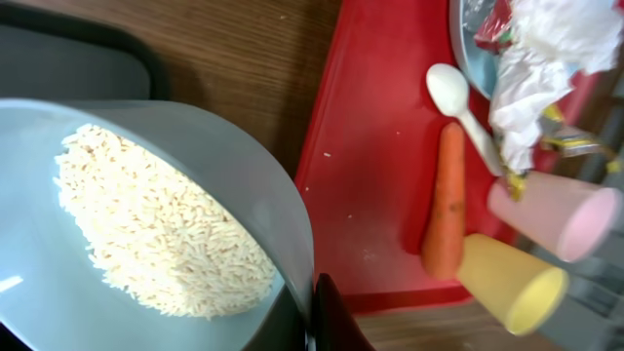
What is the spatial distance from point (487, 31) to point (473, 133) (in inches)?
3.70

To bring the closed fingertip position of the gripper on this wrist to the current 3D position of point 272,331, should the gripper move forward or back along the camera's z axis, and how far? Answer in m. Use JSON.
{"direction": "back", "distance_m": 0.034}

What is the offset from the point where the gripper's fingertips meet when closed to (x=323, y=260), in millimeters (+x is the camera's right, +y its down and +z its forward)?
(10, 40, 183)

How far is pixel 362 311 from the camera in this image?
0.311 m

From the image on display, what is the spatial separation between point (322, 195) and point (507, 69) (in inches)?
6.66

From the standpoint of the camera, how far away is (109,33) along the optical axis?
16.4cm

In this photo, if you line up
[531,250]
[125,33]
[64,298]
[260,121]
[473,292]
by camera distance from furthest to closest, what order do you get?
[531,250] → [473,292] → [260,121] → [125,33] → [64,298]

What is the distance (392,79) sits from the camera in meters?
0.242

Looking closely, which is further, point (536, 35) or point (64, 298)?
point (536, 35)

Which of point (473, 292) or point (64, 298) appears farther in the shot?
point (473, 292)

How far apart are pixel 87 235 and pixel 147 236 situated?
24 mm

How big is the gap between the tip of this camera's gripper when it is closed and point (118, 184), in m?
0.075

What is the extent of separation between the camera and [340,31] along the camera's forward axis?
21.1 cm

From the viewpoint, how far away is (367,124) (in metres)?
0.247

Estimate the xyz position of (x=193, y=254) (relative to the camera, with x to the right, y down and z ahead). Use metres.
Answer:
(-0.045, 0.029, 0.119)

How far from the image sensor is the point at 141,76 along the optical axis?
0.177 metres

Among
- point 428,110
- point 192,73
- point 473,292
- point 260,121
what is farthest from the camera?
point 473,292

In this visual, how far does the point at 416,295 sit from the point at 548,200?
0.161 meters

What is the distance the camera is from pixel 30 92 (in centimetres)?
15.9

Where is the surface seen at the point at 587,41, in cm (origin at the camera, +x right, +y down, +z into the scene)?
(19.8, -9.7, 22.5)

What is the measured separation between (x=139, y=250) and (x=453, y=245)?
0.264 meters

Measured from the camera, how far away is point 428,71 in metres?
0.249

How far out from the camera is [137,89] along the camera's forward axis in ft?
0.584

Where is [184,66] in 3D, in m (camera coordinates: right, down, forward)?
(-0.075, -0.065, 0.185)

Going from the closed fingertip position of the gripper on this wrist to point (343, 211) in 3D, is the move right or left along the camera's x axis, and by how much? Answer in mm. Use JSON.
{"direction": "right", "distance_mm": 27}

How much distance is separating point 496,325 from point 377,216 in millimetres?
343

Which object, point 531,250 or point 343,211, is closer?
point 343,211
